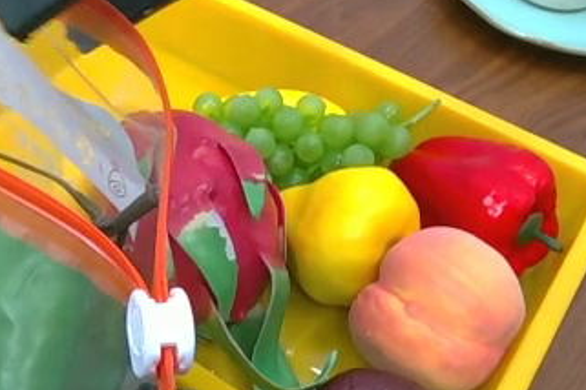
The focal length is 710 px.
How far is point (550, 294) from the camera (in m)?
0.34
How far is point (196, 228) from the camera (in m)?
0.32
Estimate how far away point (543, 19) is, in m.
0.56
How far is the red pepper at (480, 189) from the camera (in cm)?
38.9
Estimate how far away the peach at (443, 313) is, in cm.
32.7
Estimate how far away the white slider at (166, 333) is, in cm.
13.6
